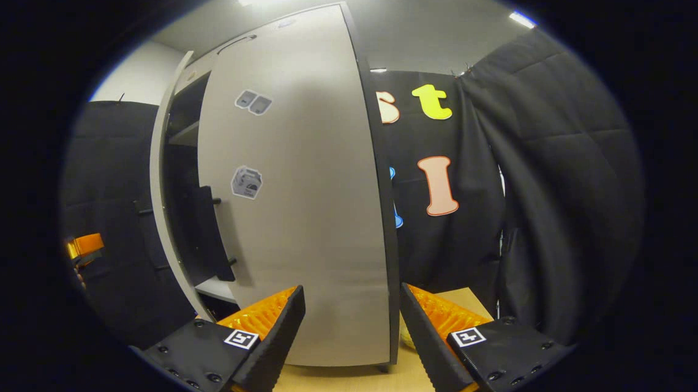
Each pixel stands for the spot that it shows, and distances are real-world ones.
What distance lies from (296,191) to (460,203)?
87.1cm

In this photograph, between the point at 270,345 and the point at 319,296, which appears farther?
the point at 319,296

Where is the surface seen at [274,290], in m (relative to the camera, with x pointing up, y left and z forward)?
(-0.151, 0.107, 0.234)

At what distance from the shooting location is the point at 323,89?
22.2cm

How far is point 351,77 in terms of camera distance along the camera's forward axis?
0.222 metres

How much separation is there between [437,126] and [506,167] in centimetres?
42.7

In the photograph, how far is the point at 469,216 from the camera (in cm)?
83.6

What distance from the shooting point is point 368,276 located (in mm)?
237

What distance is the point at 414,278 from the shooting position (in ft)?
2.833

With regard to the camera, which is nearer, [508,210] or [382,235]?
[382,235]

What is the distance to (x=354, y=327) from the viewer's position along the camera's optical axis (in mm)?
244

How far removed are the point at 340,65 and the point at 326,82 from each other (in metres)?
0.041

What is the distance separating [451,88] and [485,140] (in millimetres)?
440

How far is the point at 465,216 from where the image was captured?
840 mm

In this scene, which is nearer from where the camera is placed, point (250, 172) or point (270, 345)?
point (270, 345)

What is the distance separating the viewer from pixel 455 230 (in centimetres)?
84.8

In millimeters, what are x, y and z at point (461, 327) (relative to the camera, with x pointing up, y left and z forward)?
(-76, -58, 67)
